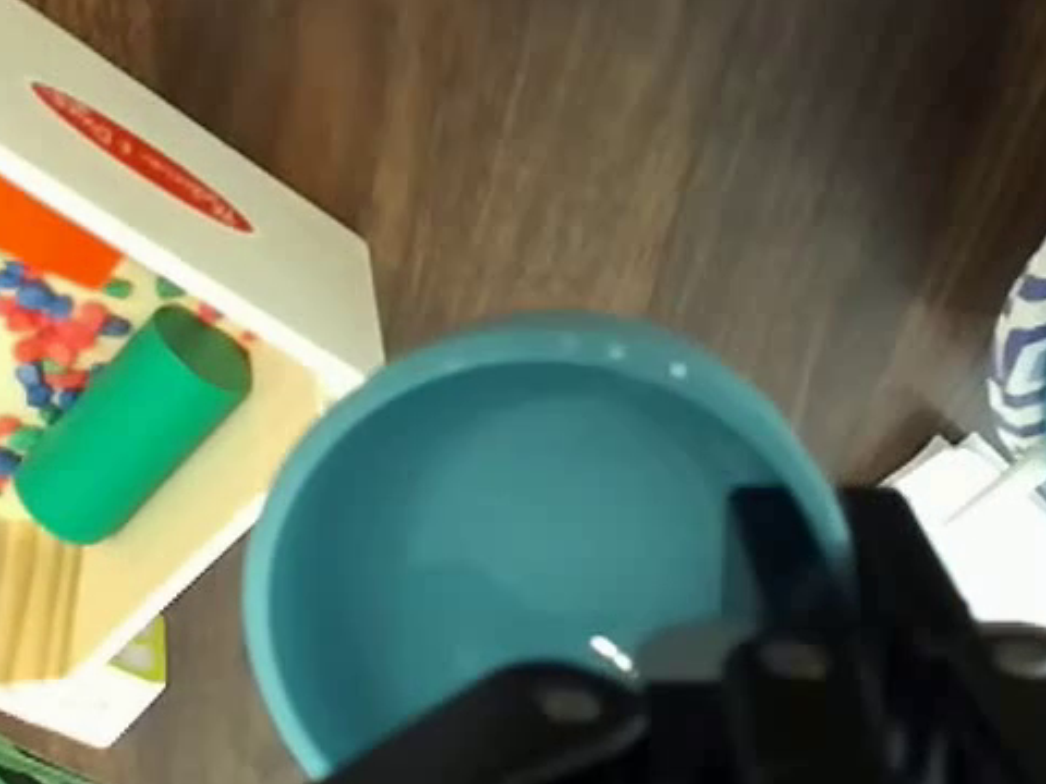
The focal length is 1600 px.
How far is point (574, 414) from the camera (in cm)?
19.1
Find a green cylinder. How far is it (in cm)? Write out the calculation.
Position in the image: (157, 399)
Endpoints: (87, 385), (174, 467)
Span in pixels = √((174 − 87)² + (467 − 385)²) = 120 px
Actual span ≈ 2.9 cm
Distance from the camera = focal length × actual span / span in pixels = 1600 × 2.9 / 120 = 38.7 cm
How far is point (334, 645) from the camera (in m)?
0.185
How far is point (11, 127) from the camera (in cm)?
30.6
